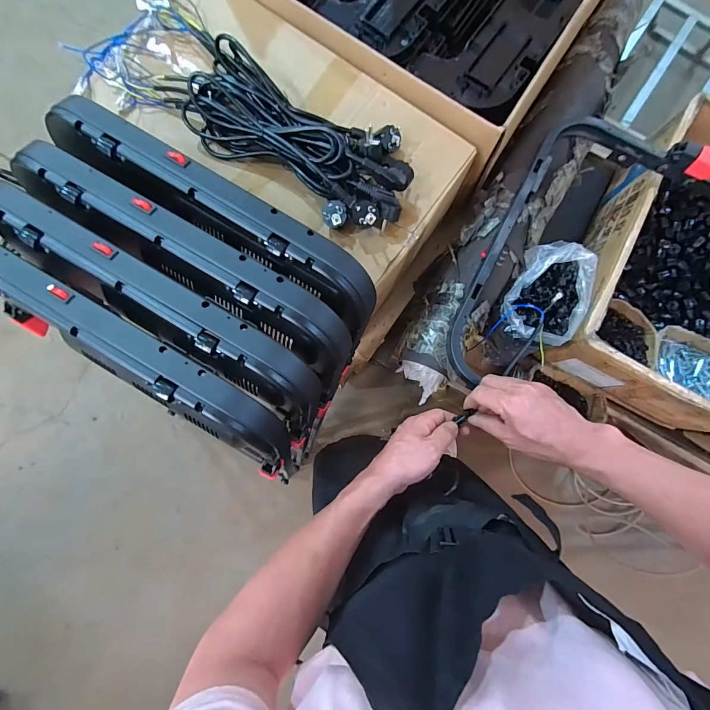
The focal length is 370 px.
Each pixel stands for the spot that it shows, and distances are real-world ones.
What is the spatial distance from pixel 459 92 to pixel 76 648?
1986 mm

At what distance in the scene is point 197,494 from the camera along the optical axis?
4.524 feet

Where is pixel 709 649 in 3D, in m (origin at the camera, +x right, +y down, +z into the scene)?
(0.859, 0.714, 0.893)

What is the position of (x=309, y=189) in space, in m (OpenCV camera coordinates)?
(-0.068, -0.247, 0.550)

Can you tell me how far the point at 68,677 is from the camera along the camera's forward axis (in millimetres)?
1284

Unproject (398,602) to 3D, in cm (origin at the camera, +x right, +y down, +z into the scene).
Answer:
(3.8, 21.5, 32.0)

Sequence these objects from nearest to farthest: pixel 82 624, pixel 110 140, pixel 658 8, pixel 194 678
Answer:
pixel 194 678 → pixel 110 140 → pixel 82 624 → pixel 658 8

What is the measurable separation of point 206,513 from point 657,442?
1388 mm

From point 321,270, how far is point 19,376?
5.453 ft

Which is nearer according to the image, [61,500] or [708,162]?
[708,162]

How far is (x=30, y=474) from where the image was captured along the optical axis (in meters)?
1.381

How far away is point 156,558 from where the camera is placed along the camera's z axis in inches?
53.44

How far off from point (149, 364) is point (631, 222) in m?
0.788

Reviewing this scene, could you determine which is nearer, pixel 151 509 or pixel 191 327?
pixel 191 327

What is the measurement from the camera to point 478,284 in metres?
0.558

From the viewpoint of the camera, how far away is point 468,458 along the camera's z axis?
1.345m

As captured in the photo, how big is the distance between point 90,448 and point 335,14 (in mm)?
1539

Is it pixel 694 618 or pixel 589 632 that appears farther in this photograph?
pixel 694 618

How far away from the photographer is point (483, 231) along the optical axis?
60.9 centimetres

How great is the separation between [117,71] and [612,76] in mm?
847

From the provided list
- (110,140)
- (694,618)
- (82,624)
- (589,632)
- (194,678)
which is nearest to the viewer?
(589,632)

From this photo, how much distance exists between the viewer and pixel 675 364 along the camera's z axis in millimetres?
735

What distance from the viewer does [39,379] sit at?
1422mm
